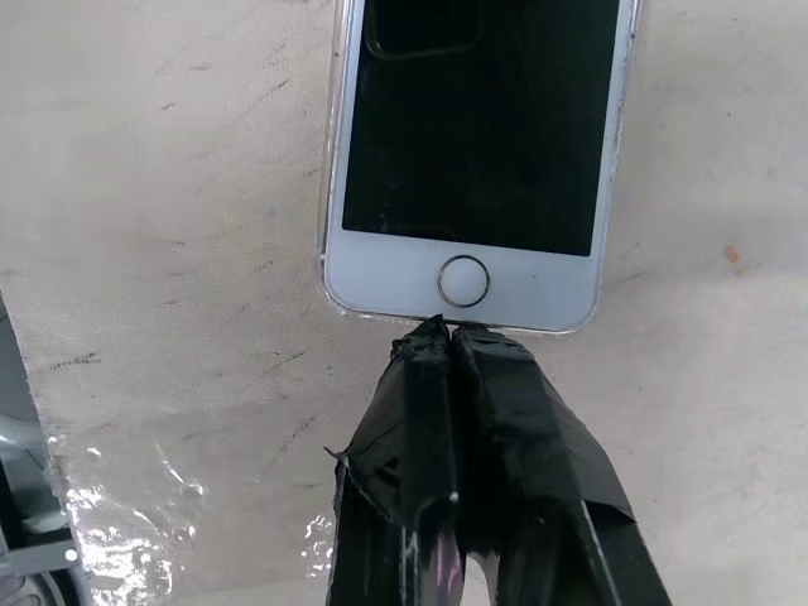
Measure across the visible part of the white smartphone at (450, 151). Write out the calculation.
Actual size ≈ 6.0 cm
Endpoints: (330, 140), (614, 168)
Size in pixels = √((614 − 330)² + (168 − 140)²) = 285 px
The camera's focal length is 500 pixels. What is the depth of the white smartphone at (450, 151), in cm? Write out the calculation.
Distance = focal length × actual size / size in pixels = 500 × 6.0 / 285 = 10.5 cm
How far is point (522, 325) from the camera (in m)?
0.107
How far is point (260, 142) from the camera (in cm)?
11.2
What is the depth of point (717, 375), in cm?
12.2
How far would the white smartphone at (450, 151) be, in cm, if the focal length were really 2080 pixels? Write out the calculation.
Distance = focal length × actual size / size in pixels = 2080 × 6.0 / 285 = 43.8 cm
